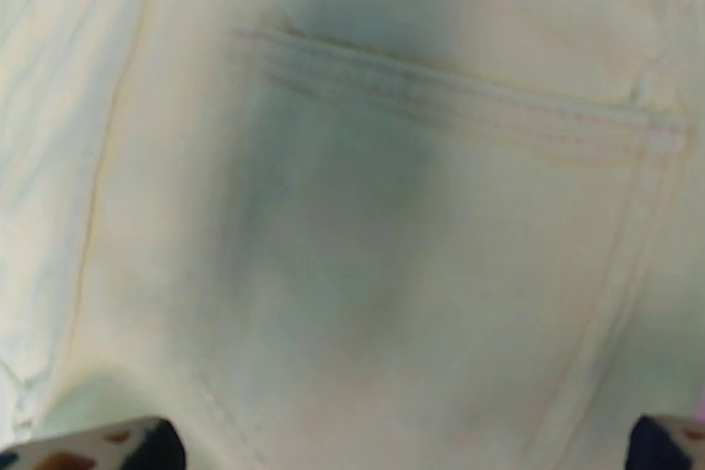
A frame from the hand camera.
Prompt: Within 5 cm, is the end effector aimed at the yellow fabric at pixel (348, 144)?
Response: Yes

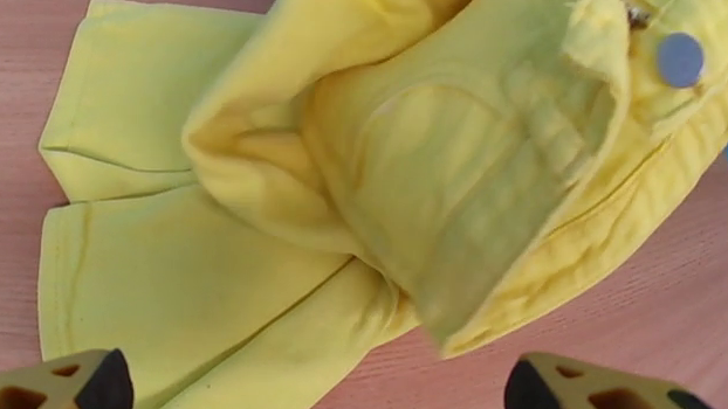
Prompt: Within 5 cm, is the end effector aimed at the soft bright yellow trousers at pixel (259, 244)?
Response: No

